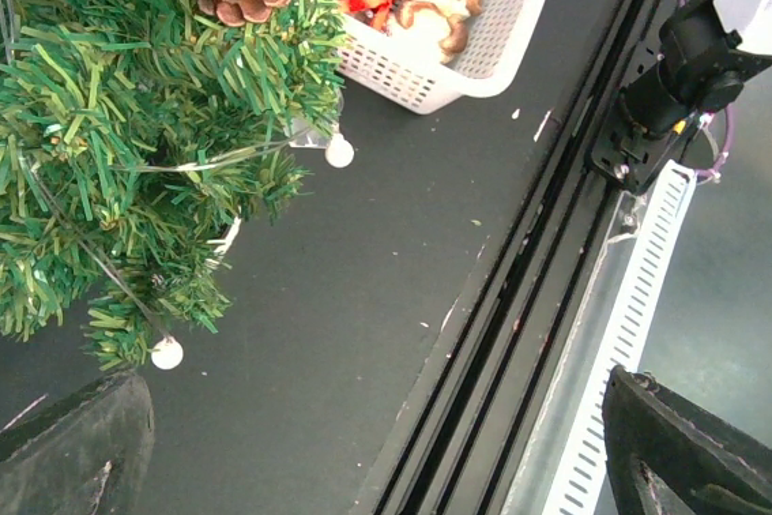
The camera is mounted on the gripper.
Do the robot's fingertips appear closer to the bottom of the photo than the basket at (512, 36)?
Yes

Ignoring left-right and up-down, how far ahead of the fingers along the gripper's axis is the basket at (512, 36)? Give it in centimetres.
About 38.3 centimetres

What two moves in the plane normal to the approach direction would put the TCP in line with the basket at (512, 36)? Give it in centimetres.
Right: 10.3 centimetres, up: 1.6 centimetres

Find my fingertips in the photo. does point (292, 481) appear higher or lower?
Lower

